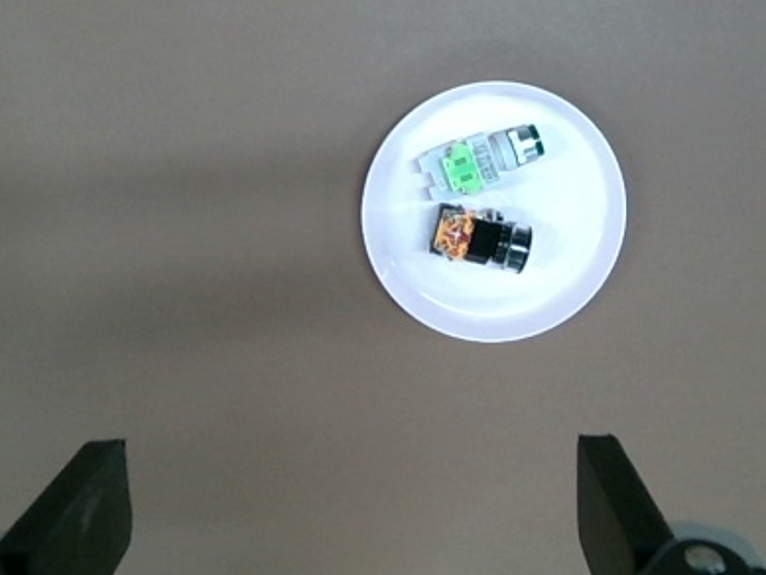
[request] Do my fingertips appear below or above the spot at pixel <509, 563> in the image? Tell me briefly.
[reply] The fingertips appear above the spot at pixel <509, 563> in the image.
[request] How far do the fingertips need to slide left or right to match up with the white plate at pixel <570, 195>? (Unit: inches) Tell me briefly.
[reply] Best guess: 5.2 inches right.
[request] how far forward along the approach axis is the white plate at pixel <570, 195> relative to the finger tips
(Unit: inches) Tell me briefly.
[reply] 14.8 inches in the pointing direction.
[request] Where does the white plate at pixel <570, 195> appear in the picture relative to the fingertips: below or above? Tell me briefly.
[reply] The white plate at pixel <570, 195> appears above the fingertips in the picture.
